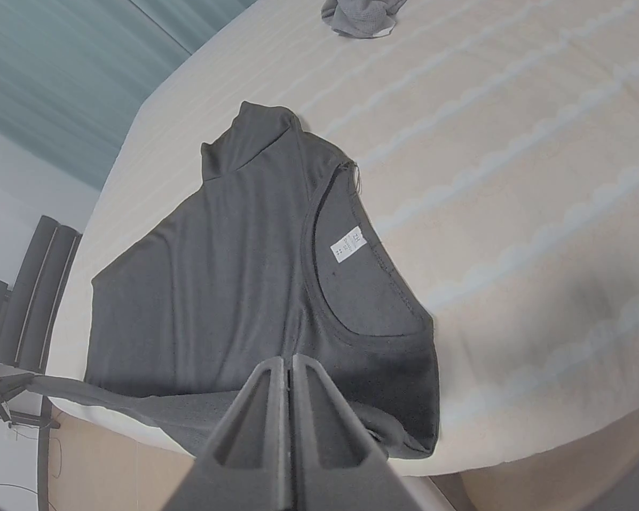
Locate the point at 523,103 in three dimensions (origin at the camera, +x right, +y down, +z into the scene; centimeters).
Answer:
(19.4, -13.1, 20.3)

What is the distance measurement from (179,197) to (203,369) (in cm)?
32.1

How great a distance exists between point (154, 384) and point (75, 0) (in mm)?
1976

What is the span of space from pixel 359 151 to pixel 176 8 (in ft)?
5.27

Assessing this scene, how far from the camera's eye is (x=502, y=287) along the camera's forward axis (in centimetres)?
17.8

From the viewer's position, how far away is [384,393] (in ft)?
0.62

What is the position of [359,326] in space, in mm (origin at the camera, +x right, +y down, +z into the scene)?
(32, 55, 217)

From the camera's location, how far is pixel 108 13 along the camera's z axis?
0.90 meters

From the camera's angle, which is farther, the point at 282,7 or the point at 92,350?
the point at 282,7

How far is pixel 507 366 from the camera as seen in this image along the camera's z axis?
0.526 ft

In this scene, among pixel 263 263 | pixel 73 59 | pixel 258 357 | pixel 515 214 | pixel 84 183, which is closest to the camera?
pixel 515 214

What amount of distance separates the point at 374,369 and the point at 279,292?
0.11 meters

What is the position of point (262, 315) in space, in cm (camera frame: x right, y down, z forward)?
(-5.5, 5.9, 26.6)

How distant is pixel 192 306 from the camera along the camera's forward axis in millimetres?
325

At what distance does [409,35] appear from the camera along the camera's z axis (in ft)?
1.00

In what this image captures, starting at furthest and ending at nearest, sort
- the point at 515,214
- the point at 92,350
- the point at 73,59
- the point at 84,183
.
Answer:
the point at 84,183 → the point at 73,59 → the point at 92,350 → the point at 515,214

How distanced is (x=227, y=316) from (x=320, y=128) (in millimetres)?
252

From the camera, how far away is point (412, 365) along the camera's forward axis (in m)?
0.19

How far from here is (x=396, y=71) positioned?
0.963ft

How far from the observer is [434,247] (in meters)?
0.21

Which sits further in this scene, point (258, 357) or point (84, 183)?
point (84, 183)

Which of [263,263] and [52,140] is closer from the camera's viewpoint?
[263,263]

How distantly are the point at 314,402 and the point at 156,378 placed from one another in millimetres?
335
